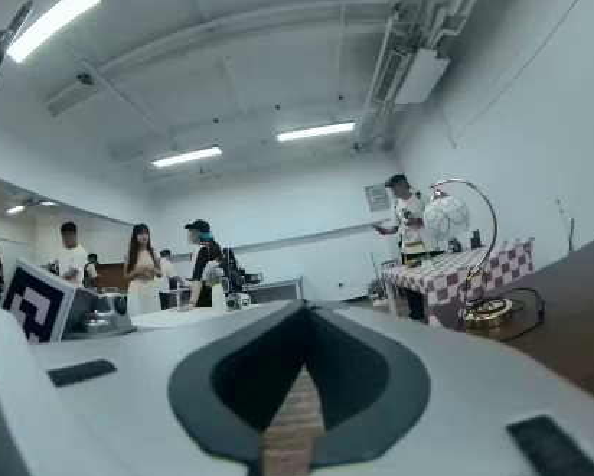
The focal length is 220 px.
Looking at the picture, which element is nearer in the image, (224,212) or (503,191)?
(503,191)

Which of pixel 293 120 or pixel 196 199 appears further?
pixel 196 199

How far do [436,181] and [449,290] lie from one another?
256.9cm

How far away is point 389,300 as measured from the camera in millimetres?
1963

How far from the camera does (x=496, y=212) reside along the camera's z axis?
1937 millimetres

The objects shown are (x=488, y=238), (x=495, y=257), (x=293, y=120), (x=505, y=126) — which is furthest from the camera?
(x=293, y=120)

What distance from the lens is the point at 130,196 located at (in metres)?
3.662

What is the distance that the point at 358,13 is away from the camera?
150.4 centimetres

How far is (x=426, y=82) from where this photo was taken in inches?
77.61

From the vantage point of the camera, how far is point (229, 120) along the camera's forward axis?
2.998m

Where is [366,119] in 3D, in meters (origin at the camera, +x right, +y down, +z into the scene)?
(1.211, -2.012, 3.236)

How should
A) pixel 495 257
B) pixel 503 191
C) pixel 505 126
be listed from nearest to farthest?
pixel 495 257 < pixel 505 126 < pixel 503 191

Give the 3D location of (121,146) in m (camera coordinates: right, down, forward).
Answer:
(-3.144, -1.465, 3.040)

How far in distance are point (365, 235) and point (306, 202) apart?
1.288 m

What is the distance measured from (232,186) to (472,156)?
407.3cm

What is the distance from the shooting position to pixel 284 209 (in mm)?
4111

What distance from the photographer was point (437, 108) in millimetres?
2351

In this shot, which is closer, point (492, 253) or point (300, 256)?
point (492, 253)

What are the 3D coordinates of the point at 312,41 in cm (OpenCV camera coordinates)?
(15.5, -221.3, 183.5)

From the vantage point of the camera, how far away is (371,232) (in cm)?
400.2

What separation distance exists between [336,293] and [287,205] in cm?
187.7

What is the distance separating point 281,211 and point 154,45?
3238mm

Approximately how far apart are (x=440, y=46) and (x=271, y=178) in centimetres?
348.8
